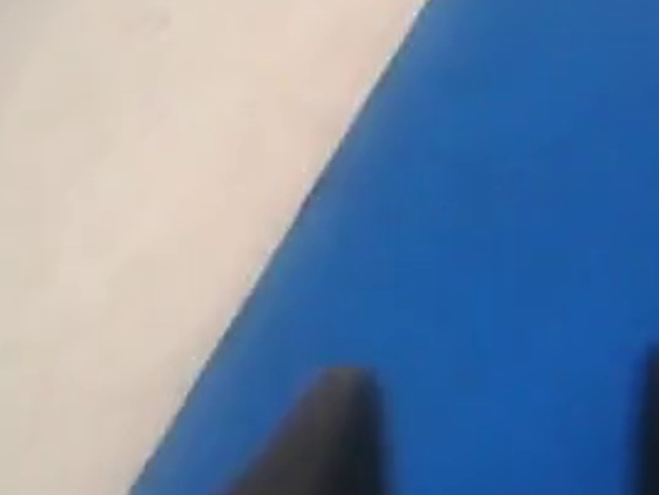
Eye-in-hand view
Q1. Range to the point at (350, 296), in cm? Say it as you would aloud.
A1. Twenty-six centimetres

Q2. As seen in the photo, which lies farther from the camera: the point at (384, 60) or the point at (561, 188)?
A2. The point at (384, 60)

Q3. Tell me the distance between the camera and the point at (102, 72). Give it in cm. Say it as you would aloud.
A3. Thirty-four centimetres

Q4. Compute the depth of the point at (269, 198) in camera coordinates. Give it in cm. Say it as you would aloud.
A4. Twenty-nine centimetres

